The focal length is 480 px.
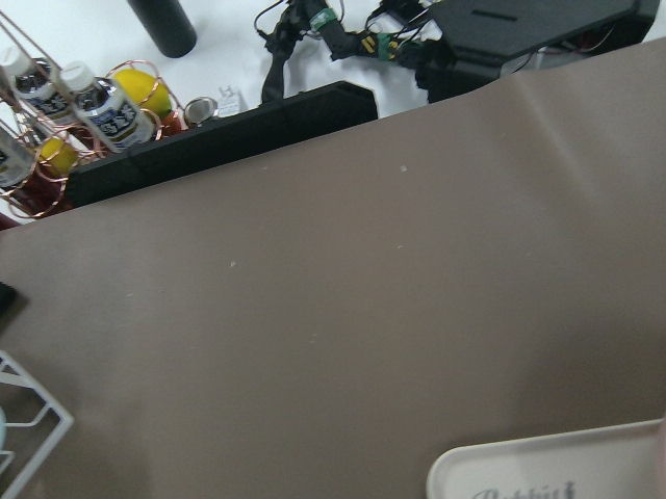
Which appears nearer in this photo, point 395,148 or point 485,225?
point 485,225

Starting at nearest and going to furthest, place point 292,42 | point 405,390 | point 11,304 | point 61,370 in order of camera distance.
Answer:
1. point 405,390
2. point 61,370
3. point 11,304
4. point 292,42

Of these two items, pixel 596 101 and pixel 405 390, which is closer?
pixel 405 390

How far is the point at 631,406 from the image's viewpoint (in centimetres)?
40.7

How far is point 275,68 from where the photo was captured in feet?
2.418

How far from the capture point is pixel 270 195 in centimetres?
55.3

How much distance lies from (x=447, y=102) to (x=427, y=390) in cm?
32.7

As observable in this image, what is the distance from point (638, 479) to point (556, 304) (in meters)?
0.154

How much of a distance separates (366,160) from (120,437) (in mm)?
385

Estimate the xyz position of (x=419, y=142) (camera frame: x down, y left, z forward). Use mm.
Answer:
(-124, -97, 546)

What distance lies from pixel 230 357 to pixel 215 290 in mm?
75

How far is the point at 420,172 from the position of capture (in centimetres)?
53.1

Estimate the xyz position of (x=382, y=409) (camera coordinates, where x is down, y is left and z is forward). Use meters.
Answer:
(0.143, -0.045, 0.441)

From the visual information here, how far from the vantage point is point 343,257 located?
0.507 meters

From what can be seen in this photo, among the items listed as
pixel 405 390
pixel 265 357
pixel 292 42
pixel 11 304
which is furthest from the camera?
pixel 292 42

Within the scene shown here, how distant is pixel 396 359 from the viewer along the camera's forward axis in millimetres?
457

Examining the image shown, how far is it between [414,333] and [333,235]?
135 mm

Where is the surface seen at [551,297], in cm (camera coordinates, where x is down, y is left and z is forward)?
(4.3, -20.4, 45.5)

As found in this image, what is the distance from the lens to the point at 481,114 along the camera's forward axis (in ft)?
1.794

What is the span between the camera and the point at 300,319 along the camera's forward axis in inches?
19.24

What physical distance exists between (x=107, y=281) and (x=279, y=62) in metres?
0.416

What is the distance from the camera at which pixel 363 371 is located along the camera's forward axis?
1.500 ft
